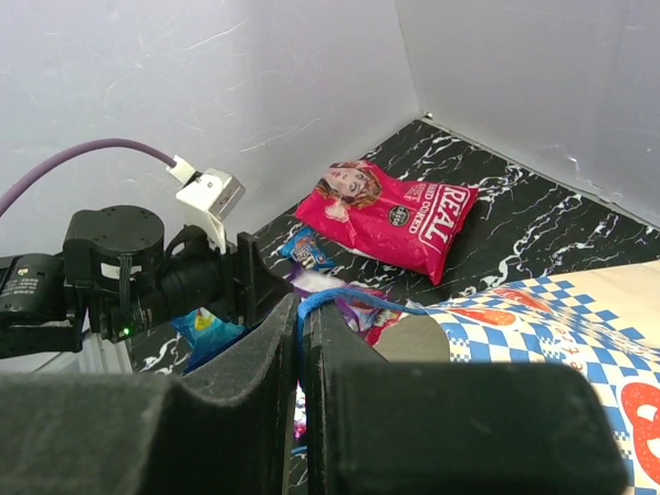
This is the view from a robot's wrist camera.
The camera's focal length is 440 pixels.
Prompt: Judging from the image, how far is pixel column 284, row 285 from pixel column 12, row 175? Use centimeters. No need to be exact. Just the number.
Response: 45

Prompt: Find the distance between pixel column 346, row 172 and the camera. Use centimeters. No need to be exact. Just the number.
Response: 67

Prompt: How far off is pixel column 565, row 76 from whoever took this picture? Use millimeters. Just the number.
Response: 578

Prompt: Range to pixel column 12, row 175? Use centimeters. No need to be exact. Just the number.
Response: 62

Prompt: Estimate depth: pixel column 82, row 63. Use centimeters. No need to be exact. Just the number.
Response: 59

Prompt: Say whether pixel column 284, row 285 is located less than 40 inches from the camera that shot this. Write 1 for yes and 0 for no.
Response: 1

